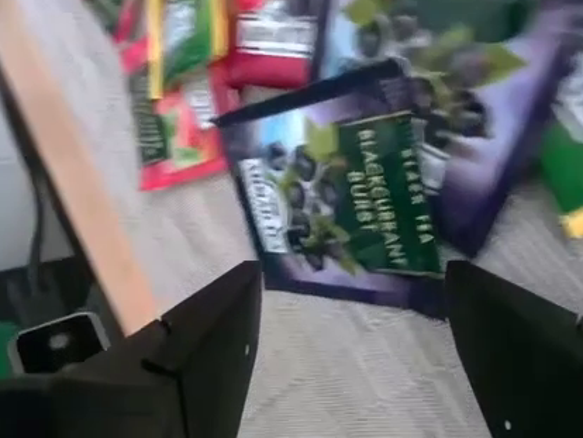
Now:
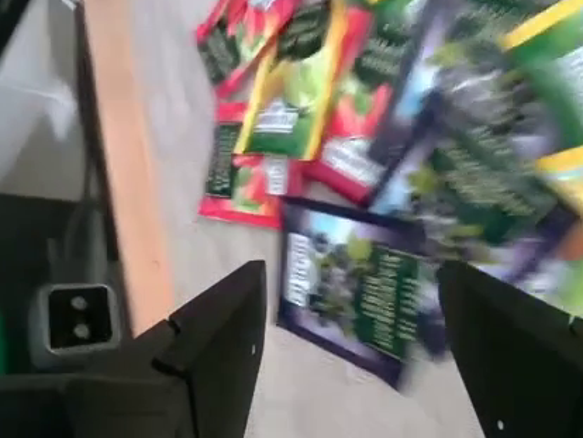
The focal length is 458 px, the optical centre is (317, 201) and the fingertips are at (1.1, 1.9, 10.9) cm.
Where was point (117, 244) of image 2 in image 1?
[90, 265]
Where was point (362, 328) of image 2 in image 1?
[364, 251]
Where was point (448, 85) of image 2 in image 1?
out of view
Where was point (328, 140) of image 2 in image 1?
[238, 18]
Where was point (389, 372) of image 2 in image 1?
[419, 297]
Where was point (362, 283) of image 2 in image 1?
[347, 187]
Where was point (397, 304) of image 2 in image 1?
[399, 197]
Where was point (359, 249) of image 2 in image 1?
[323, 142]
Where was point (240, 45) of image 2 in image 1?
out of view
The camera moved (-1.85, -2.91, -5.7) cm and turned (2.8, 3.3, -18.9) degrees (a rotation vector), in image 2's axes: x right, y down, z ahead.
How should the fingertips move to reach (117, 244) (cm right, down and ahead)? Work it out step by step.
Same point in image 1: (90, 265)
Lens distortion: small
Corrected for the turn = (90, 265) rotated by (-2.8, -3.3, 18.9) degrees = (43, 206)
Parallax in x = 43 − 117 = -74 px
Pixels from centre = 43 − 317 = -274 px
Depth = (focal length × move right − pixels from centre × move ahead) / parallax = (458 × (-1.85) − (-274) × (-5.7)) / (-74) = (-847.3 − 1561.8) / (-74) = -2409.1 / (-74) = 32.6 cm
Right of the camera = (x − centre x) × depth / focal length = (117 − 317) × 32.6 / 458 = -14.2 cm
Down from the camera = (y − centre y) × depth / focal length = (244 − 201) × 32.6 / 458 = 3.1 cm
Offset = (right, down, depth) − fingertips = (-14.2, 3.1, 32.6) − (1.1, 1.9, 10.9) = (-15.3, 1.2, 21.7) cm
Between the fingers? no
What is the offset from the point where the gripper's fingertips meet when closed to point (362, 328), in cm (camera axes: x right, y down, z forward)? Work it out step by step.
Same point in image 1: (364, 251)
Lens distortion: small
Corrected for the turn = (364, 251) rotated by (-2.8, -3.3, 18.9) degrees = (316, 282)
Parallax in x = 316 − 362 = -46 px
Pixels from centre = 316 − 317 = -1 px
Depth = (focal length × move right − pixels from centre × move ahead) / parallax = (458 × (-1.85) − (-1) × (-5.7)) / (-46) = (-847.3 − 5.7) / (-46) = -853 / (-46) = 18.5 cm
Right of the camera = (x − centre x) × depth / focal length = (362 − 317) × 18.5 / 458 = 1.8 cm
Down from the camera = (y − centre y) × depth / focal length = (328 − 201) × 18.5 / 458 = 5.1 cm
Offset = (right, down, depth) − fingertips = (1.8, 5.1, 18.5) − (1.1, 1.9, 10.9) = (0.7, 3.2, 7.6) cm
Between the fingers? no
